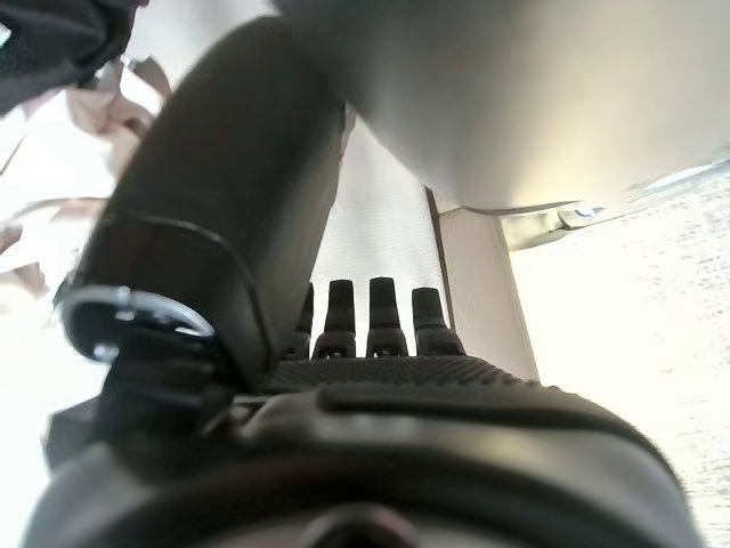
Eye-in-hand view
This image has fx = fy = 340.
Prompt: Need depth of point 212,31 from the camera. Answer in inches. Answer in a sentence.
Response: Its depth is about 10.4in.

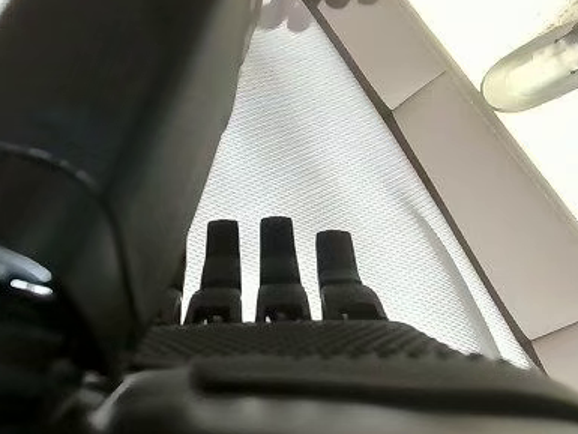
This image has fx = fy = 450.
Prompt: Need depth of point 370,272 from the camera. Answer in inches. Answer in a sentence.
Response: Its depth is about 13.8in.

